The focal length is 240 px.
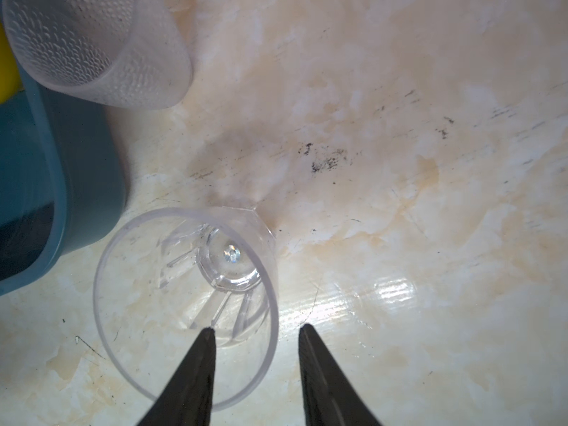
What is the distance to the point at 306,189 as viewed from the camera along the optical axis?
176 mm

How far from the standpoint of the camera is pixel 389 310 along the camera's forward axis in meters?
0.18

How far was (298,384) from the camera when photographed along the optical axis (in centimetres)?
19.7

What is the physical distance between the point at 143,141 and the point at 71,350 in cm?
20.3

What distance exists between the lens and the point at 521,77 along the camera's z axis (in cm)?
15.9

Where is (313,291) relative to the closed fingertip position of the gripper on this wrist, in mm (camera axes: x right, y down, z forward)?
(33, 9, 91)

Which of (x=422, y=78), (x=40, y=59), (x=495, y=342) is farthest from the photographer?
(x=495, y=342)

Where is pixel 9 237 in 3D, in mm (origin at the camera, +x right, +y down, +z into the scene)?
(-258, 22, 196)

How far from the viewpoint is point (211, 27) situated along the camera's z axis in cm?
16.5

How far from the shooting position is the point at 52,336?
0.21m

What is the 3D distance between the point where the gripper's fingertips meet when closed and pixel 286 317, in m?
0.10

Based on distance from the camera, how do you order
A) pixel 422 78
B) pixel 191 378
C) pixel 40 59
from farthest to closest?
pixel 422 78, pixel 40 59, pixel 191 378

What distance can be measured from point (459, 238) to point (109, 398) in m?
0.32

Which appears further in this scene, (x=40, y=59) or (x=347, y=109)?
(x=347, y=109)

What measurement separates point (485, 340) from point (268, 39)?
24.4 cm

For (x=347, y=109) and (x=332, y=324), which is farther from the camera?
(x=332, y=324)

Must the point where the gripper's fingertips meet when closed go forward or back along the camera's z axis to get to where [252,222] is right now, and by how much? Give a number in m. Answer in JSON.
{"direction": "forward", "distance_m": 0.085}

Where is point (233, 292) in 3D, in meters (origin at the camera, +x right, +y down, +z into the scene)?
(-0.042, 0.059, 0.190)

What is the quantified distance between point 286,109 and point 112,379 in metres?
0.27

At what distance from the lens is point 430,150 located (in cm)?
16.8

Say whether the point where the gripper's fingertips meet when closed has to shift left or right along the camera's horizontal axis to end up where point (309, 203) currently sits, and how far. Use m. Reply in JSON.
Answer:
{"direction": "right", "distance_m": 0.030}

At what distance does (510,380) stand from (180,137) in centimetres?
28.2

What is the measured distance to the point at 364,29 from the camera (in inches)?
6.30

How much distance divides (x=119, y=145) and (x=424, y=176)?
23.0cm

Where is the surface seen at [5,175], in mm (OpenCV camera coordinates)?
(-254, -32, 188)

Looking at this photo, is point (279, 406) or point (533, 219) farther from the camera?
point (279, 406)

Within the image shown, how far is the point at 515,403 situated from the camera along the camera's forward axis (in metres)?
0.19
